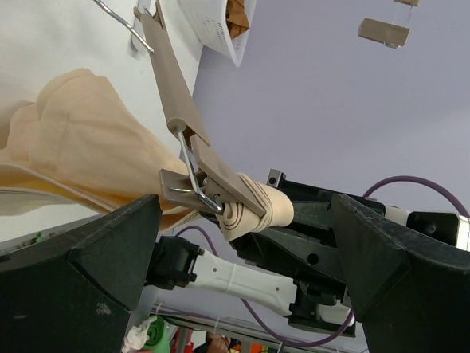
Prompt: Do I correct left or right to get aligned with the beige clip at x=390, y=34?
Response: The answer is right.

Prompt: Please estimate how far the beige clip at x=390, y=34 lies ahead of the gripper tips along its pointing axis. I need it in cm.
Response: About 26.6 cm.

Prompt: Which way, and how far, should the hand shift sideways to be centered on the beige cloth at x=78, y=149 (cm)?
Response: Looks like 9.7 cm left.

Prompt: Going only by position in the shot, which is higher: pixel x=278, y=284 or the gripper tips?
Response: The gripper tips are higher in the shot.

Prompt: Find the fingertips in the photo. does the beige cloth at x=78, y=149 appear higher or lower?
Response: The beige cloth at x=78, y=149 is higher in the photo.

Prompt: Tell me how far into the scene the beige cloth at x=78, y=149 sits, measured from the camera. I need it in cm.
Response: That's 17.7 cm.

